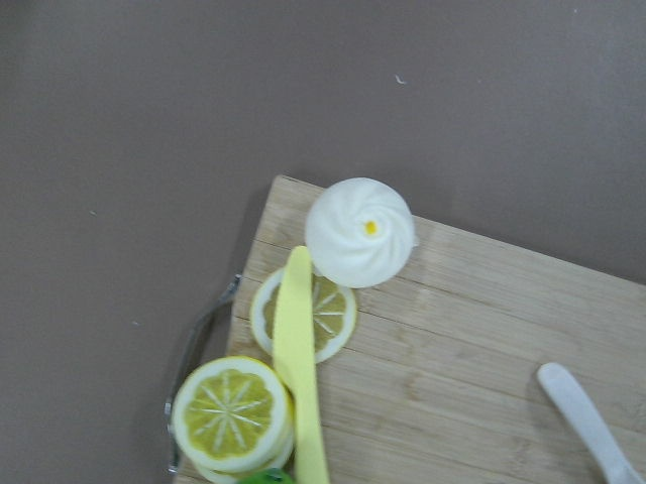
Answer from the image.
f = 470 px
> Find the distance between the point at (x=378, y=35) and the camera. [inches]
Approximately 11.9 inches.
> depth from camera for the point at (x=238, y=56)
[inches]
The camera is 11.5 inches from the point at (x=238, y=56).
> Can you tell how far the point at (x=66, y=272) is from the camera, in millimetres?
Depth: 275 millimetres.
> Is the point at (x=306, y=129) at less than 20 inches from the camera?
Yep
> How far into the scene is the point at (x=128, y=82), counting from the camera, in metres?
0.284 metres.
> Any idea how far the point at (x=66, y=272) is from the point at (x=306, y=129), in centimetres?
They're about 16.7 centimetres apart.
